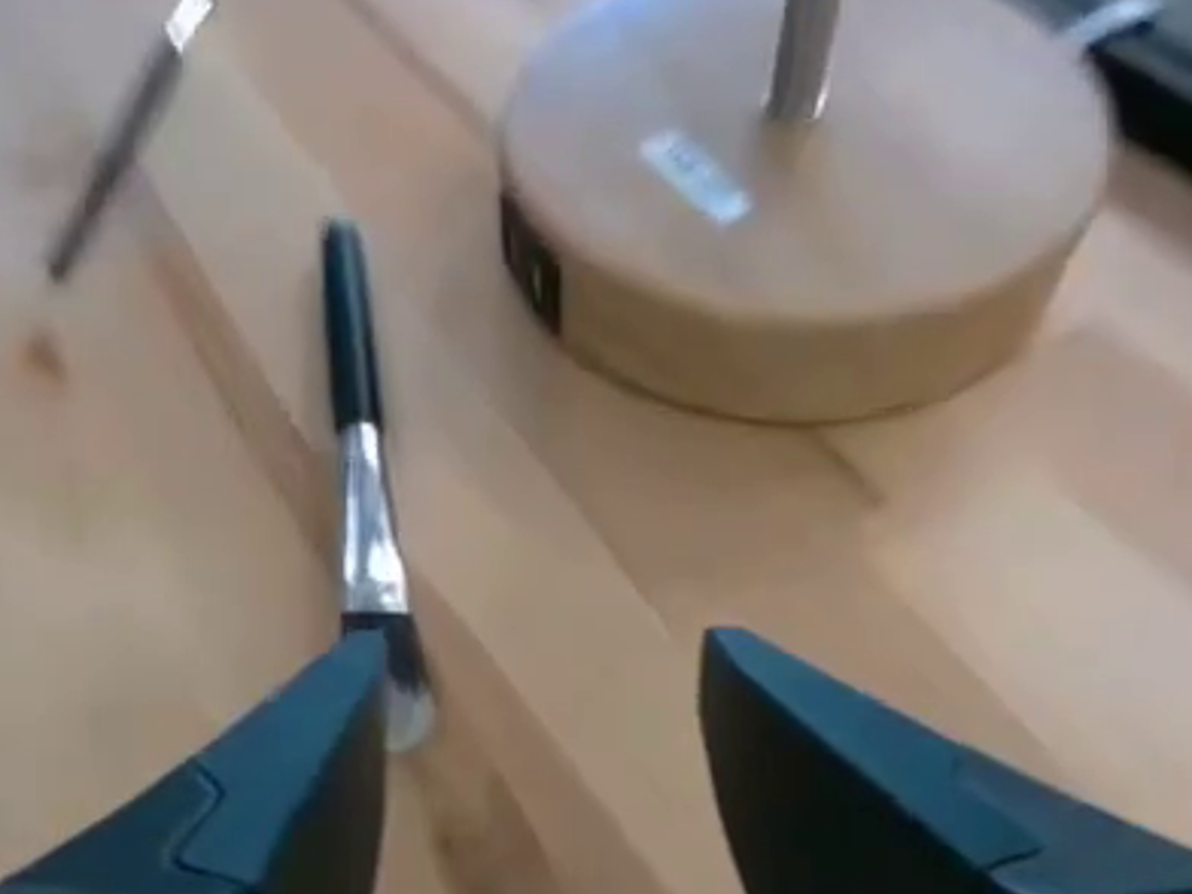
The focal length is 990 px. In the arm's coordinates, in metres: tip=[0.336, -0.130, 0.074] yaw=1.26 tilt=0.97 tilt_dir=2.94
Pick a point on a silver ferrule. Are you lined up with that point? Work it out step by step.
Silver ferrule: at (369, 551)
Where the gripper would land if it went straight down: (593, 848)
Gap right in the image ≈ -0.042 m
Gap up in the image ≈ 0.063 m
Image right, in the arm's axes = (cos(yaw), sin(yaw)) = (cos(1.26), sin(1.26)) = (0.306, 0.952)
Image up, in the arm's axes = (-sin(yaw), cos(yaw)) = (-0.952, 0.306)
Move = gap right * image right + gap up * image up = -0.042 * (0.306, 0.952) + 0.063 * (-0.952, 0.306) = (-0.073, -0.021) m
New position = tip + move = (0.336, -0.130) + (-0.073, -0.021) = (0.263, -0.151) m
Distance to move = sqrt((-0.073)^2 + (-0.021)^2) = 0.076 m
Lined up (within 0.02 m)? 0.076 >= 0.02, so no
